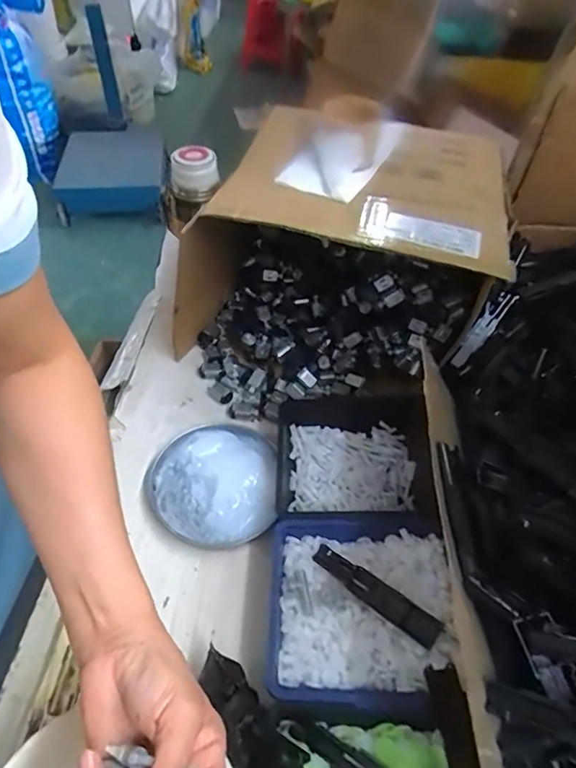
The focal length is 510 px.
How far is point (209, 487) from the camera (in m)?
0.535
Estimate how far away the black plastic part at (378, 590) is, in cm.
42.8
